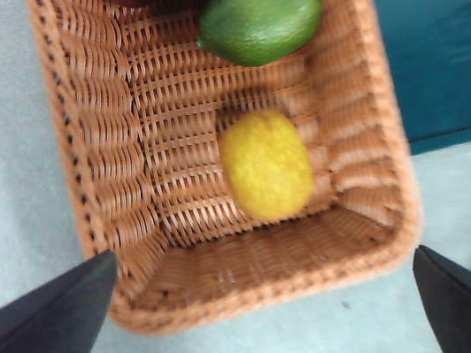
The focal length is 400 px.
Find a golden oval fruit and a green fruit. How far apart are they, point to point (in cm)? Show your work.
Golden oval fruit: pixel (266, 165), depth ~ 23.9 cm
Green fruit: pixel (260, 14), depth ~ 24.1 cm
Gap in the image plane ~ 9.1 cm
Depth gap = 24.1 - 23.9 = 0.2 cm
Straight-line distance = sqrt(gap in the image plane**2 + depth gap**2) = sqrt(9.1**2 + 0.2**2) = 9.1 cm
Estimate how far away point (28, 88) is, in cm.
27.8
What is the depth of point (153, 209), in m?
0.276
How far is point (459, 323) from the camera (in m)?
0.097
